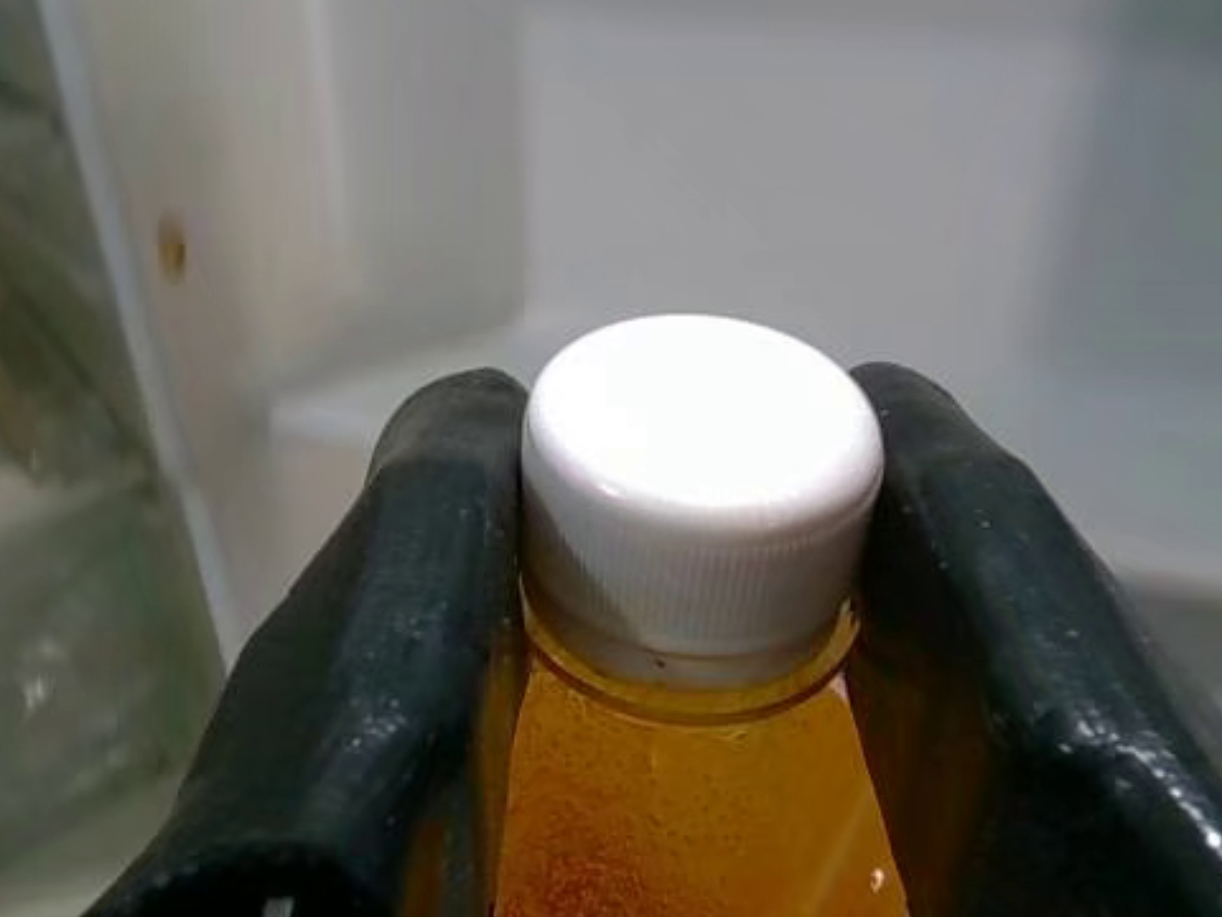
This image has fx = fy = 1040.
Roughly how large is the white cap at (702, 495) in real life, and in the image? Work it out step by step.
Actual size ≈ 3.1 cm
Opposite edges: (702, 317), (702, 686)
Size in pixels = 686 − 317 = 369 px
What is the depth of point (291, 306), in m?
0.30
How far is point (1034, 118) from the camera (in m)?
0.26
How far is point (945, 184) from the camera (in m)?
0.27
